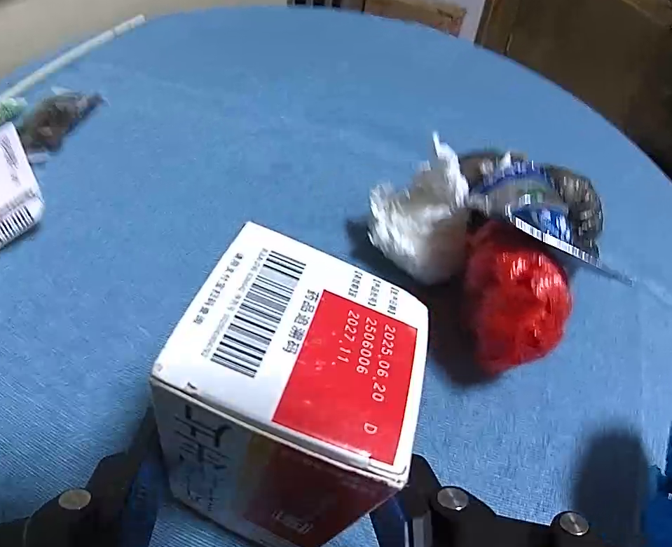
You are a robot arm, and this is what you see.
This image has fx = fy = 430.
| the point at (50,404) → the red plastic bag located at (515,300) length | 19.2 cm |
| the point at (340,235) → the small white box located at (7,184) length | 20.0 cm |
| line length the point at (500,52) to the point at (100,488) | 268.3 cm |
